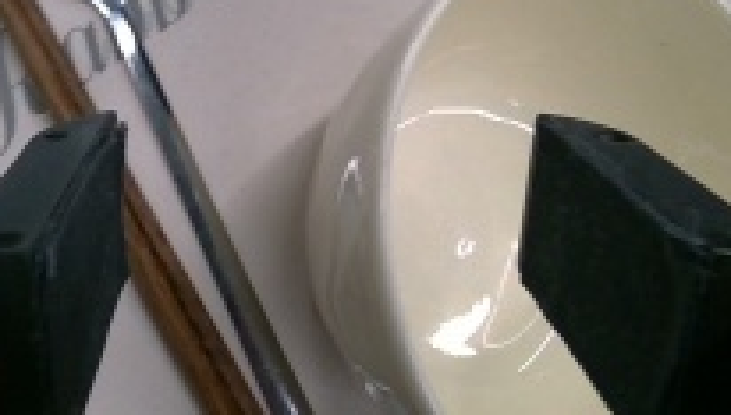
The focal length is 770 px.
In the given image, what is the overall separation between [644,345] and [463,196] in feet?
0.451

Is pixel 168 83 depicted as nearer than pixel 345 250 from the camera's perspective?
No

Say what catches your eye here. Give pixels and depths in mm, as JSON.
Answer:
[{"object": "cream bowl", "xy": [466, 182], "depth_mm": 224}]

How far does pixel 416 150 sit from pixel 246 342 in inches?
2.81

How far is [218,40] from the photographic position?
7.34 inches

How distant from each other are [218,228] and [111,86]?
0.137 ft

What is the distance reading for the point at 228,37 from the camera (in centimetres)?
18.8

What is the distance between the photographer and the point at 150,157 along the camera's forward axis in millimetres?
175

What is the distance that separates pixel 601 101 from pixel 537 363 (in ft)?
0.250

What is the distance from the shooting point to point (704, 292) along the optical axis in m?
0.079

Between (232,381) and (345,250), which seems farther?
(232,381)

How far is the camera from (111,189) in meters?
0.096

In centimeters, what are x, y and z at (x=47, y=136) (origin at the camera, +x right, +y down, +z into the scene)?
(-4.1, -0.9, 9.4)

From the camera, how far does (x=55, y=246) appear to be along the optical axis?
72 mm

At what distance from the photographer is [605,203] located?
0.093 meters

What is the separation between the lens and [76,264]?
0.080 meters

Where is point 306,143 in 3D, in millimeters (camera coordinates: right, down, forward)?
(-16, -16, 198)

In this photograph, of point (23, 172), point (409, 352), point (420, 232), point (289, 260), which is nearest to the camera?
point (23, 172)
